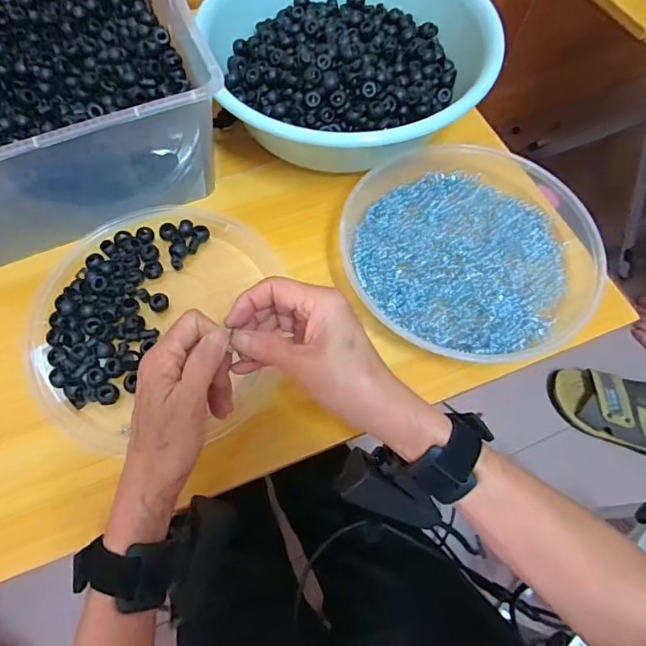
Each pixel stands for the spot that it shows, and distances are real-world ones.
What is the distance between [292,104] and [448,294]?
242 mm

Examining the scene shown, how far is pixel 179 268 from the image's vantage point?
450 millimetres

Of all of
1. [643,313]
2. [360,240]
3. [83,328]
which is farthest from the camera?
[643,313]

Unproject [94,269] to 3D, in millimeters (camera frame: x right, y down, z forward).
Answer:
(-216, -51, 431)

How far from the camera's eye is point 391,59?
506 mm

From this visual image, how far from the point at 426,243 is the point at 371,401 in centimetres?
22.5

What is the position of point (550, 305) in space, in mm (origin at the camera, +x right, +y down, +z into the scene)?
(205, -17, 446)

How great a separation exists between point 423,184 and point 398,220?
2.06 inches

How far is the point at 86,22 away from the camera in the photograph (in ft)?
1.576

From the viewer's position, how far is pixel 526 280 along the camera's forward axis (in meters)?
0.455

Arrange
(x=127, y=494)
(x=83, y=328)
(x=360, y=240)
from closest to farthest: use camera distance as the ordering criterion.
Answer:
1. (x=127, y=494)
2. (x=83, y=328)
3. (x=360, y=240)

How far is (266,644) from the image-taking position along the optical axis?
0.437m

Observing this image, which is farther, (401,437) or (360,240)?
(360,240)

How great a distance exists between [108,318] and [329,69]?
1.049 feet

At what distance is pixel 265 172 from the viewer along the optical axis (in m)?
0.500

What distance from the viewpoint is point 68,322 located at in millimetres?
405

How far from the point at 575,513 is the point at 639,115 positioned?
2.840ft

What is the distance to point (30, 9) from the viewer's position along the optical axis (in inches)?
18.06

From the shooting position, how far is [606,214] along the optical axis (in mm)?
987

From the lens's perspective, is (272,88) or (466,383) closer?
(466,383)

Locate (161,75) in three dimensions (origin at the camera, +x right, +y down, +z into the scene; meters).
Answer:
(-0.163, -0.249, 0.455)

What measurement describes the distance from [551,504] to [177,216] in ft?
1.285
